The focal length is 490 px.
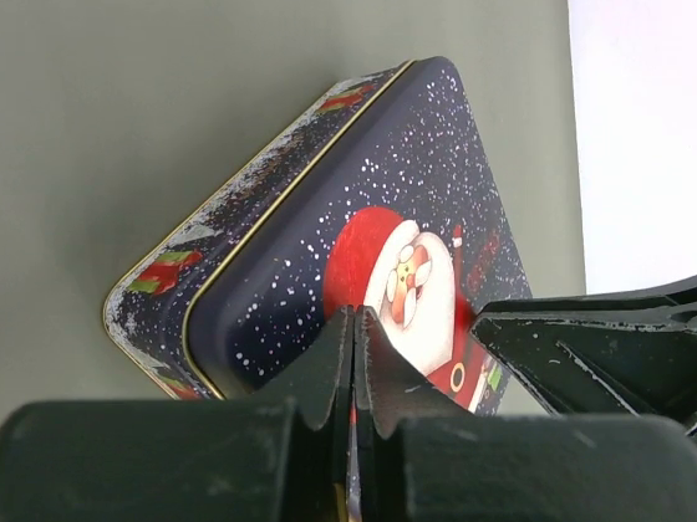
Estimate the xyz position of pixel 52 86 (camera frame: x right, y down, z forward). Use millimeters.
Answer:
(-95, -56, 155)

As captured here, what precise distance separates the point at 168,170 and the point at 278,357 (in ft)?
0.300

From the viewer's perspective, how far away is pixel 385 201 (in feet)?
0.576

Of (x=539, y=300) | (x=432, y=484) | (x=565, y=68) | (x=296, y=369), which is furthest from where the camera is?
(x=565, y=68)

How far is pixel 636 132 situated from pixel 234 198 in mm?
531

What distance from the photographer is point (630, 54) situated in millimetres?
530

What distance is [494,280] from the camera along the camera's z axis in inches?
9.80

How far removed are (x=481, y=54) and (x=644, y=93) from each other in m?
0.281

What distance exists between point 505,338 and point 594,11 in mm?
498

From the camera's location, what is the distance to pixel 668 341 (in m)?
0.176

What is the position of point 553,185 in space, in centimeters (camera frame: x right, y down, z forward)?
(20.1, -7.5, 48.3)

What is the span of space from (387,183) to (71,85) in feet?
0.363

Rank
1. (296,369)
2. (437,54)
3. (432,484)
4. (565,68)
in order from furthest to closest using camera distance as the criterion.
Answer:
(565,68) > (437,54) > (296,369) > (432,484)

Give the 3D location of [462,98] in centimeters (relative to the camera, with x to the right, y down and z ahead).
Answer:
(5.1, -7.4, 22.1)

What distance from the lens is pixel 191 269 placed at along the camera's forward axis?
148mm

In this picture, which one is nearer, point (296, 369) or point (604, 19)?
point (296, 369)

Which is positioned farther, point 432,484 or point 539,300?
point 539,300

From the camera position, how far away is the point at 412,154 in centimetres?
18.9

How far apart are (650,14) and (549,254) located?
0.928ft

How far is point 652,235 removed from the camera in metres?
0.564

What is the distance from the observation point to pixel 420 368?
0.643 ft

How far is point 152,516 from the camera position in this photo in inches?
1.23

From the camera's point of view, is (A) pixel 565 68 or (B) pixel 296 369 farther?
(A) pixel 565 68
